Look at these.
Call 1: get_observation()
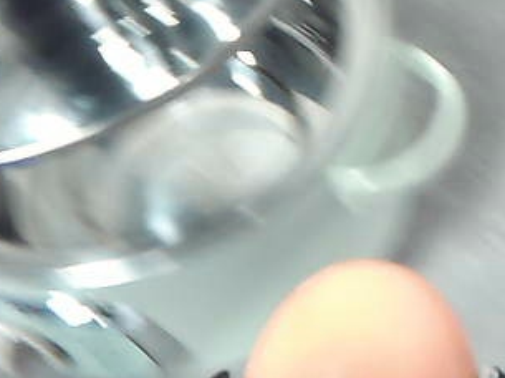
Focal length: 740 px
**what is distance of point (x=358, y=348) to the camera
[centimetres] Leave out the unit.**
11.2

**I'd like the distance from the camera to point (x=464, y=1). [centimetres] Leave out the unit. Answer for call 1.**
49.0

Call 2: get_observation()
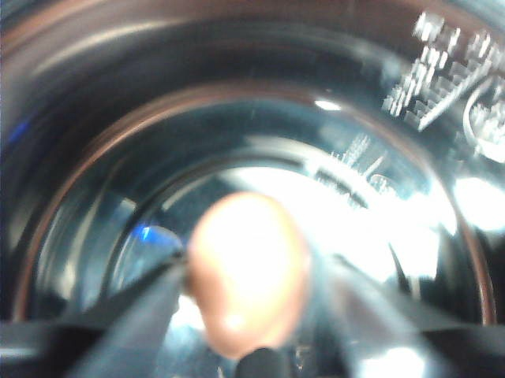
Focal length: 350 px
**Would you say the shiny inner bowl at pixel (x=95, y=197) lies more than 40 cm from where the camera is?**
No.

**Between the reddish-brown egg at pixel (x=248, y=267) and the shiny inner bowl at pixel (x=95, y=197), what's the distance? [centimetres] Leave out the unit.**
9.3

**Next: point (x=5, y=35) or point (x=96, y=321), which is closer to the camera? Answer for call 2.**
point (x=96, y=321)

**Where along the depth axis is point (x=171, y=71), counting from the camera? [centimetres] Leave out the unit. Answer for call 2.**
15.3

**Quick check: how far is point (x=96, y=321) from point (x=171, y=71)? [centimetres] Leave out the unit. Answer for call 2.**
10.9

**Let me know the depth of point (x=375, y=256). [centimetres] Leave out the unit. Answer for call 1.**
36.4

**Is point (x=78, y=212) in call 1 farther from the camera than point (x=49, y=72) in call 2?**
Yes.

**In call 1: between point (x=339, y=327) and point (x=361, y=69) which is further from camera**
point (x=361, y=69)

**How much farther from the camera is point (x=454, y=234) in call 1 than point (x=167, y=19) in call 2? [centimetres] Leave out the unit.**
26.9

